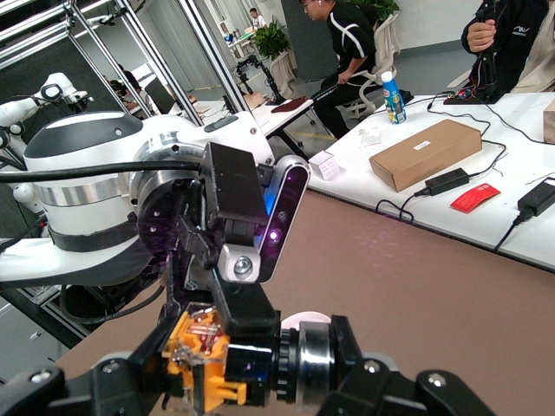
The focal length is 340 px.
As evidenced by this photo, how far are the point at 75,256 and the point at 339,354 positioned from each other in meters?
0.24

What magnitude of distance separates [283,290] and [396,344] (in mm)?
348

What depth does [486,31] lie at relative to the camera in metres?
1.17

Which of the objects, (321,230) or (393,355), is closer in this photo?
(393,355)

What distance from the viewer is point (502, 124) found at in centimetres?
109.5

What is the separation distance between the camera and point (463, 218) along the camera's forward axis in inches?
33.79

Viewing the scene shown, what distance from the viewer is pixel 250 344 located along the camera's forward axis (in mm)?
127

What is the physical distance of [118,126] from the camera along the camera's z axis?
0.815ft

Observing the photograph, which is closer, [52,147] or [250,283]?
[250,283]

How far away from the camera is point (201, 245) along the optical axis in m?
0.15

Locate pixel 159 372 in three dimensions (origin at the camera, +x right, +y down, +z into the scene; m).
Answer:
(-0.046, 0.062, 0.127)

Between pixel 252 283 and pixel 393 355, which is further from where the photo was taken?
pixel 393 355

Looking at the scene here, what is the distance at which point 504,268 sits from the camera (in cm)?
69.6

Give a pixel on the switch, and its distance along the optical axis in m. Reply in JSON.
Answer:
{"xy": [209, 359], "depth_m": 0.122}

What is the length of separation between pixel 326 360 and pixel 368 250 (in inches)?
32.22

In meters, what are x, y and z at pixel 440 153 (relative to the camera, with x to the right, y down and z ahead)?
(0.495, -0.170, 1.024)

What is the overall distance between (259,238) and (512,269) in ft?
2.33

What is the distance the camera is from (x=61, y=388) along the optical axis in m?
0.10
